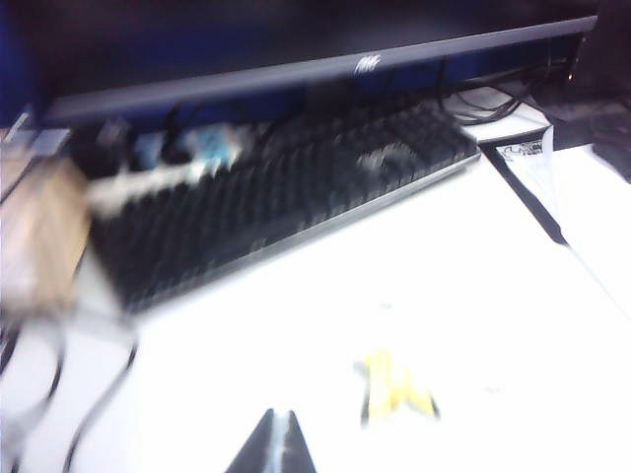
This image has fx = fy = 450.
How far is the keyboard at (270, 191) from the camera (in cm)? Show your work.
Actual size ~ 41.9 cm
Endpoints: (102, 262), (448, 116)
Size in pixels = sqrt((448 - 102)**2 + (262 - 116)**2) = 376 px
Distance from the camera = focal length * actual size / size in pixels = 450 * 41.9 / 376 = 50.1 cm
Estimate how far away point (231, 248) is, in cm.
42.4
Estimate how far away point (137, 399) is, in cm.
35.1
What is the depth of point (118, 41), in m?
0.38
